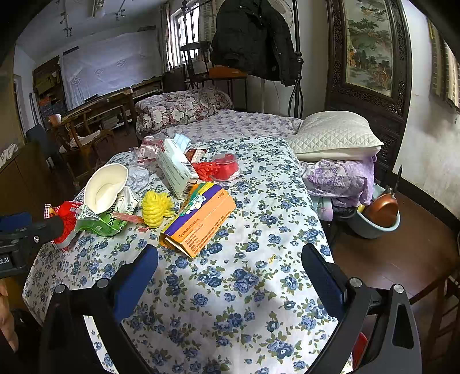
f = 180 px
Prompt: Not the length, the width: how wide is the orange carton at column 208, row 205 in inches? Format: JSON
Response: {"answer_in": 1.9}

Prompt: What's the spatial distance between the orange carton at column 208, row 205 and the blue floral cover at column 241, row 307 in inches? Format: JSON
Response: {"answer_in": 4.6}

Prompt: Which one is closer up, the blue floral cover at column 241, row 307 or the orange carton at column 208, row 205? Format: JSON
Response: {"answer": "blue floral cover"}

